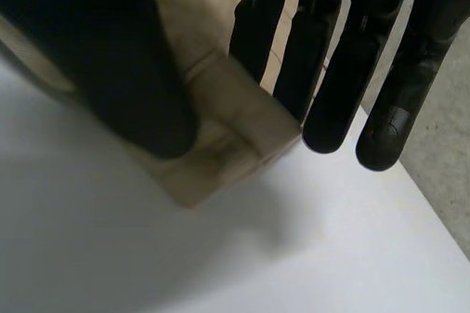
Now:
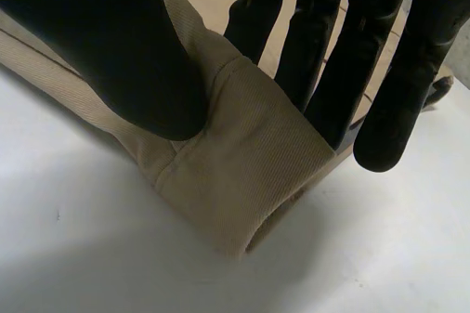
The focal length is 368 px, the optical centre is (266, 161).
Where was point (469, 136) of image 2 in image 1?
[415, 263]
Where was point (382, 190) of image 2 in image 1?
out of view
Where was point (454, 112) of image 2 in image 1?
[401, 224]
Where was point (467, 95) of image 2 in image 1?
[417, 197]
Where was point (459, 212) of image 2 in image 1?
out of view
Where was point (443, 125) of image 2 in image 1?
[386, 244]
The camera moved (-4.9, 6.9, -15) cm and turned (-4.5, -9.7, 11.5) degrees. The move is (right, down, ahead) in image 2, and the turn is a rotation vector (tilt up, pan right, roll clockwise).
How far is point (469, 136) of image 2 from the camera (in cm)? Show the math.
Match in image 1: (415, 263)
Lens distortion: small
With the camera's turn undone = (415, 263) rotated by (4.5, 9.7, -11.5) degrees = (507, 200)
Shift in y = 200 - 136 = 64 px
Pixels from centre = 200 - 161 = 39 px
Depth = (focal length * move down - pixels from centre * move ahead) / shift = (368 * 6.9 - 39 * (-15)) / 64 = (2539.2 - (-585)) / 64 = 3124.2 / 64 = 48.8 cm
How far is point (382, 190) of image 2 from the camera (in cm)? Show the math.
Match in image 1: out of view, so can't triangulate
Depth: about 35.9 cm
